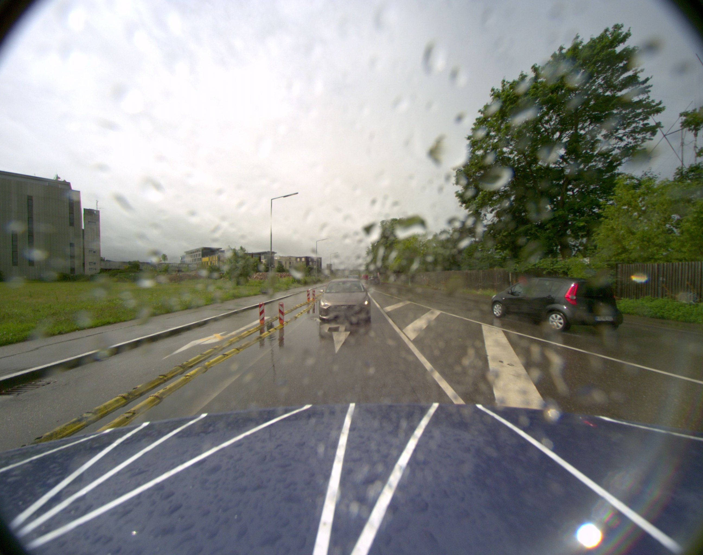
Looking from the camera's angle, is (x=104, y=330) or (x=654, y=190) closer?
(x=104, y=330)

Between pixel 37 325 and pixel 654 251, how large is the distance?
21641 millimetres

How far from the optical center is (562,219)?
20029mm

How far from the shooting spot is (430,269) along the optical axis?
36752 millimetres

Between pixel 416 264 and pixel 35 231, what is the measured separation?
291ft

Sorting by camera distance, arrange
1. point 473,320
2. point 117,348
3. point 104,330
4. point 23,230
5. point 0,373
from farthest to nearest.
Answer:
point 23,230 > point 473,320 > point 104,330 > point 117,348 > point 0,373

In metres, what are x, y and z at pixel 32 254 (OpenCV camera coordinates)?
(-76.20, -6.09, 58.76)

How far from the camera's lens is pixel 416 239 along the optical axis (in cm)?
3837

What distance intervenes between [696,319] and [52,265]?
100383 millimetres

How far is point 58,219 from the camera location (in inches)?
2420

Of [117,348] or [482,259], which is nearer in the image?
[117,348]

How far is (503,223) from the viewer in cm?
2454

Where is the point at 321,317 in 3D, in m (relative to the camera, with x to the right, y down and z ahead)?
(-1.03, 1.23, 8.11)

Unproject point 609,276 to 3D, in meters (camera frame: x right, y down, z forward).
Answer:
(11.24, -0.16, 10.80)

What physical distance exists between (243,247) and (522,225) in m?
31.9

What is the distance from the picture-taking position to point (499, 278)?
18.2 metres

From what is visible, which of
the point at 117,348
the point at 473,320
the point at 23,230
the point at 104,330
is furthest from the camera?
the point at 23,230

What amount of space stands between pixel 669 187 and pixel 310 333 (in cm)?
1732

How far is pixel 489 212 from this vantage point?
28.6 meters

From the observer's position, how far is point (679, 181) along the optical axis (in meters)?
10.7

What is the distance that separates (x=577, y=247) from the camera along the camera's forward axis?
950 inches

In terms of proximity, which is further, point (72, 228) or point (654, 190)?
point (72, 228)

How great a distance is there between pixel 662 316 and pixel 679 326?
0.51 metres
